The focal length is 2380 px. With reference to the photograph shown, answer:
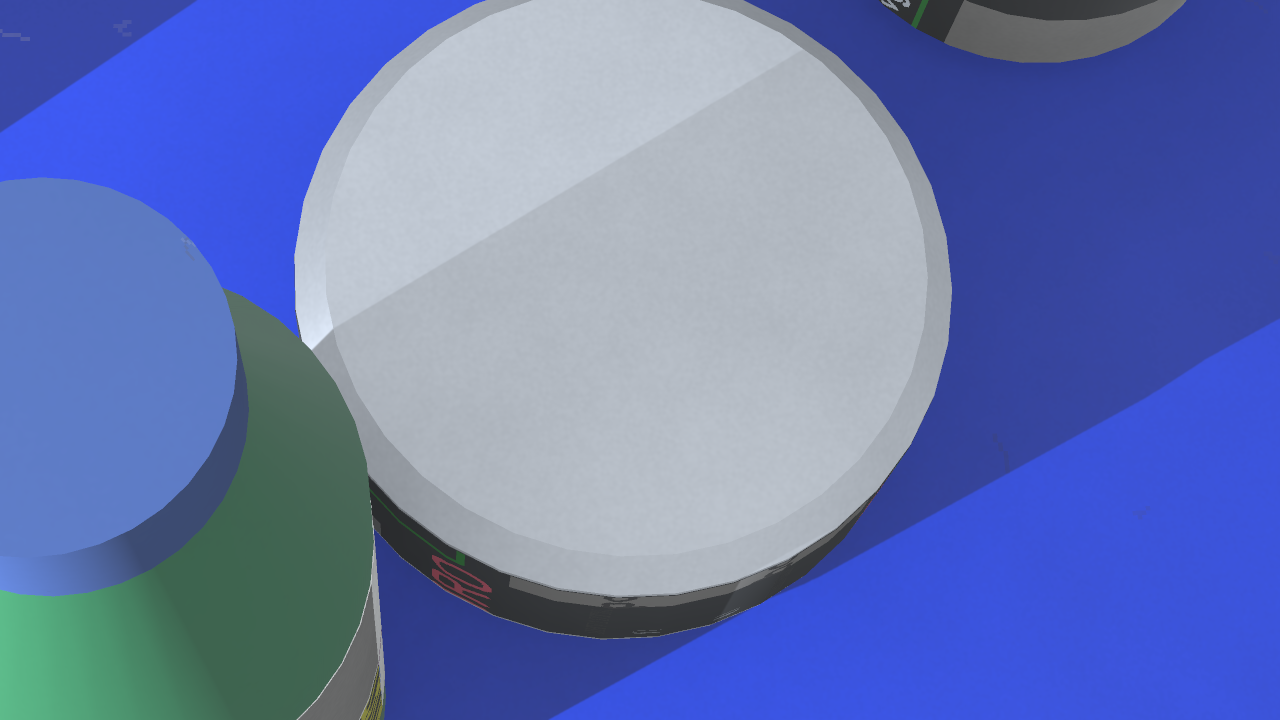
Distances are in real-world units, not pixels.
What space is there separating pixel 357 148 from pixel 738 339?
0.179 ft

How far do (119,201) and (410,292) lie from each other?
11.7 centimetres

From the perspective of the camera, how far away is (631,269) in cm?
30.3

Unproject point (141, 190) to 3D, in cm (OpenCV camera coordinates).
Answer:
(-7.1, -2.4, 33.8)

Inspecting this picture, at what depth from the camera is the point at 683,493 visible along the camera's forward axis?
29.4 centimetres

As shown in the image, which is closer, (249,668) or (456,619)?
(249,668)

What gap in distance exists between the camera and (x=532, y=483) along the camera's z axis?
29.3 centimetres

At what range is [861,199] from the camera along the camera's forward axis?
0.309 m

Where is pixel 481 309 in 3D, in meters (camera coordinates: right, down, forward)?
(-0.020, -0.006, 0.299)

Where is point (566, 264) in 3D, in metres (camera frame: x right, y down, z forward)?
(-0.009, -0.012, 0.302)

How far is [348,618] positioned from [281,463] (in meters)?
0.024

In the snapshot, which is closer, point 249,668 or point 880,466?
point 249,668

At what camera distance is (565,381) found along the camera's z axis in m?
0.297

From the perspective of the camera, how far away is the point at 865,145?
0.311 m

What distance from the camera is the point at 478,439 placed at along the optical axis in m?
0.294

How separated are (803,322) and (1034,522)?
54mm

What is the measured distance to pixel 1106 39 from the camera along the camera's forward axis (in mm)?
345

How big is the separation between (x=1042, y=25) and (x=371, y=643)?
0.466 ft

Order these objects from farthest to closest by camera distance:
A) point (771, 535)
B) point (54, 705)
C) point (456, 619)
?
point (456, 619) > point (771, 535) > point (54, 705)

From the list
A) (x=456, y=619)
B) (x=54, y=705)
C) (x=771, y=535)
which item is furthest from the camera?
(x=456, y=619)

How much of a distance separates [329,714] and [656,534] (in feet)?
0.198

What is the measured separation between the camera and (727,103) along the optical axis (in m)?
0.311
